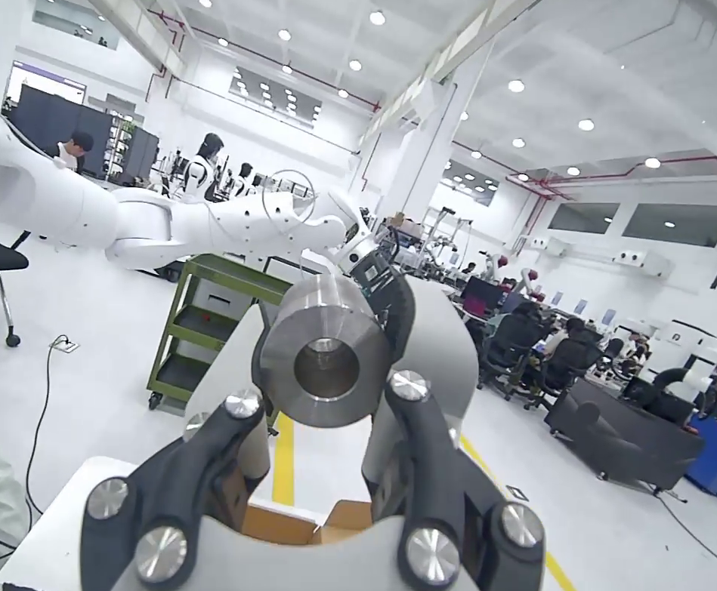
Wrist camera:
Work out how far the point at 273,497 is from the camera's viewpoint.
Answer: About 1.465 m.
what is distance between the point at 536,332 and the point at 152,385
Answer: 3.699 m
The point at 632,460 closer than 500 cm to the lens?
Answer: yes
